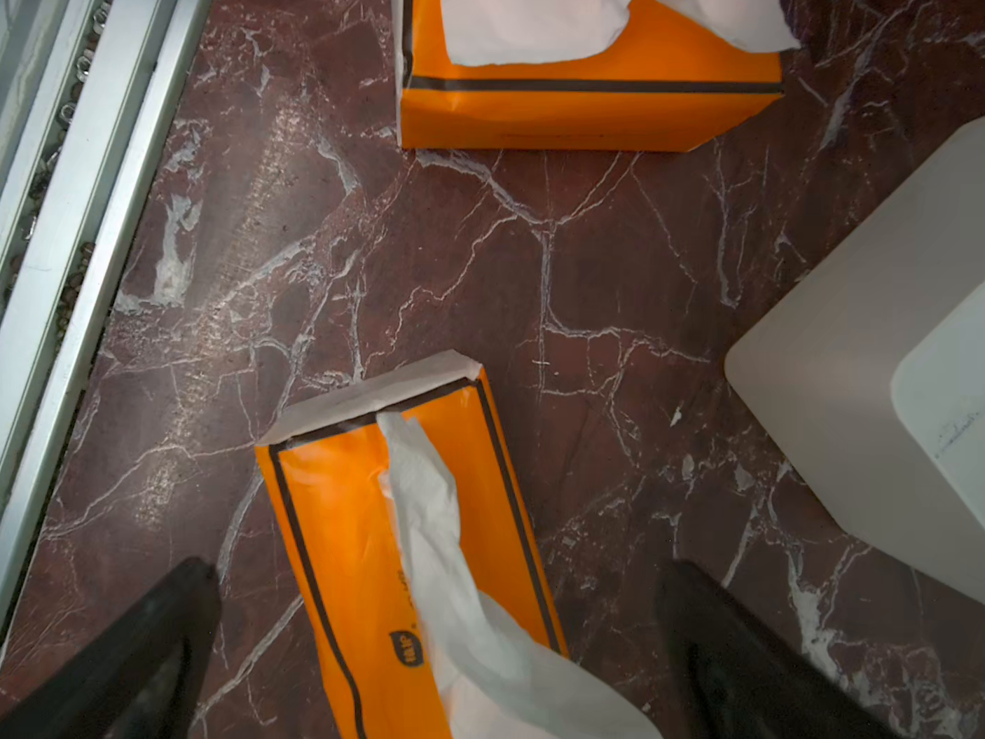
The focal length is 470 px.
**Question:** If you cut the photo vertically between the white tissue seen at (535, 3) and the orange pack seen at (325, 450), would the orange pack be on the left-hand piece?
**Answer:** yes

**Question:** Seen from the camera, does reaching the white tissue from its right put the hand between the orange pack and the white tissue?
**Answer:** no

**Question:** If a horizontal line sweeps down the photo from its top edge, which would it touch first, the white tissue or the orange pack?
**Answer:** the white tissue

